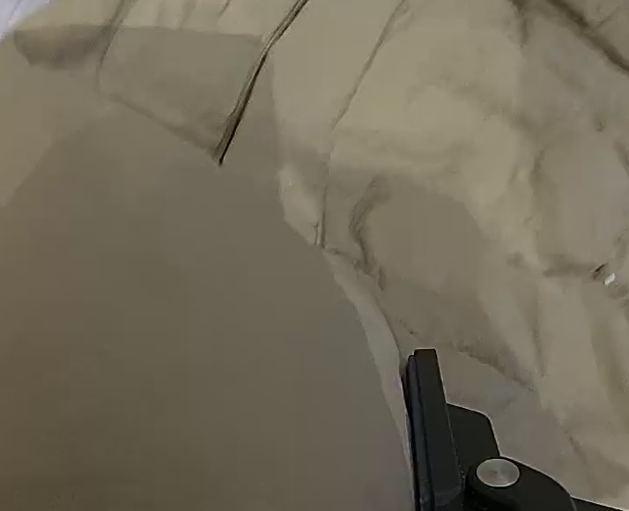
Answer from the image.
[request] depth of the spot at (x=497, y=193) relative to the spot at (x=511, y=490), how much more
Give it in cm.
[reply] From the viewpoint, the spot at (x=497, y=193) is farther than the spot at (x=511, y=490) by approximately 16.5 centimeters.
[request] depth of the spot at (x=601, y=362) relative to the spot at (x=320, y=99), how much more
Give it in cm.
[reply] From the viewpoint, the spot at (x=601, y=362) is farther than the spot at (x=320, y=99) by approximately 4.9 centimeters.
[request] What's the range from the camera to the spot at (x=323, y=164) in cm?
[reply] The camera sees the spot at (x=323, y=164) at a depth of 19.7 centimeters.
[request] Tell me the distance between the camera and the spot at (x=341, y=136). Give it in cm.
[reply] The scene depth at the spot at (x=341, y=136) is 20.4 centimeters.
[request] What's the depth to the spot at (x=418, y=122) in cm?
[reply] Looking through the camera, the spot at (x=418, y=122) is about 22.1 centimeters away.
